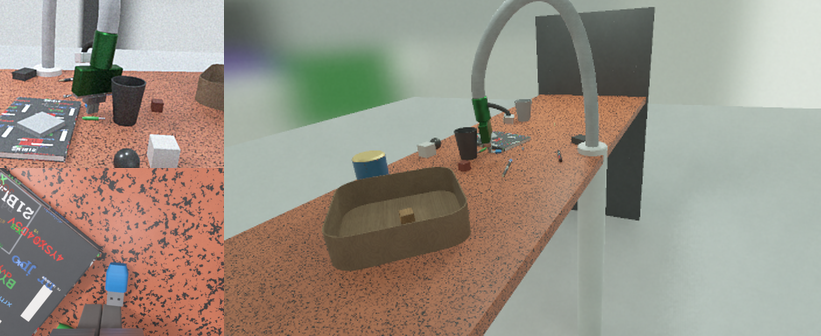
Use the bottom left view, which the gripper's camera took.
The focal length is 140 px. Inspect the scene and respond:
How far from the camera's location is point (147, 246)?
0.315 feet

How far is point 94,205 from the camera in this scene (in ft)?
0.309

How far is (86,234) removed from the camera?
99mm

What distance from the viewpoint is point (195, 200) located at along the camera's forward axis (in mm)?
87

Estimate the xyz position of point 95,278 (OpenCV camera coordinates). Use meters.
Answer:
(-0.012, 0.019, 0.105)

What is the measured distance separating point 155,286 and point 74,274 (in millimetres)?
59

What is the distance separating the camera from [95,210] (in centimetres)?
9.5

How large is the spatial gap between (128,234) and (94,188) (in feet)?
0.124

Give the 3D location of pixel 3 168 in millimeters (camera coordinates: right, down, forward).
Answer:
(-72, -56, 94)

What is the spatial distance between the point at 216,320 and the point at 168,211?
0.295 ft

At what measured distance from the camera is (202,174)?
0.083 m

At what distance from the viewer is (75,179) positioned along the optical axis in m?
0.092

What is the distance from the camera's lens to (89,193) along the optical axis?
0.093 m

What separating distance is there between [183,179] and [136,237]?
0.047 m

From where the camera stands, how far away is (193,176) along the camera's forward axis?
0.275ft

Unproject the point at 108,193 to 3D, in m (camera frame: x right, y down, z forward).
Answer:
(-0.003, -0.039, 0.092)
